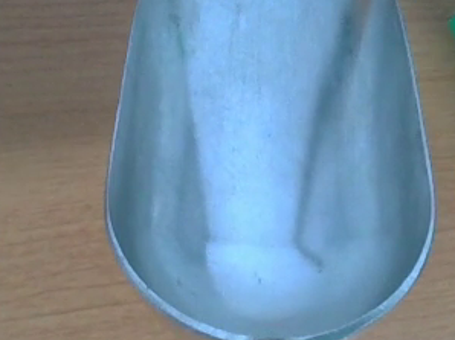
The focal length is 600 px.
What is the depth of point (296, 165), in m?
0.111
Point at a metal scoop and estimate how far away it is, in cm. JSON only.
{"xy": [271, 148], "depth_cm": 11.2}
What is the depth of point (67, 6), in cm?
18.5
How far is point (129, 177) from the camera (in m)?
0.105
